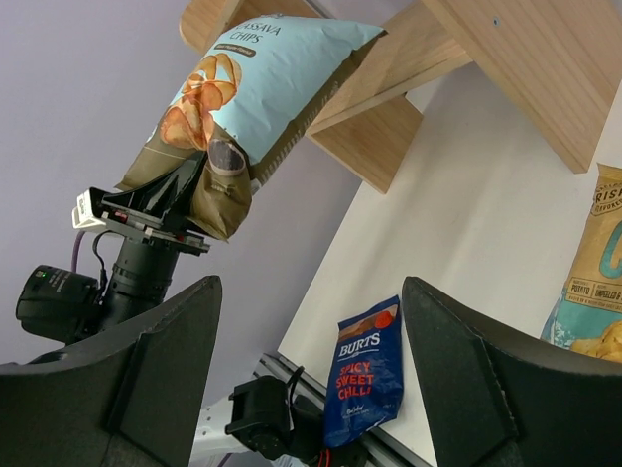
Input: Please compare the point at (29, 335) and the point at (529, 81) and say which is nearer to the camera.
Output: the point at (529, 81)
Input: Please compare the point at (241, 235) and the point at (528, 211) and say which is nearer to the camera.
Output: the point at (528, 211)
Input: Please compare the point at (328, 48) and the point at (331, 152) and say which is nearer to the camera.
Output: the point at (328, 48)
Input: From the camera, how far is the point at (249, 143)? Report lengths in metres.
Output: 0.342 metres
Input: From the point at (529, 81), how far is the point at (328, 48)? Report lengths in metres.
Output: 0.214 metres
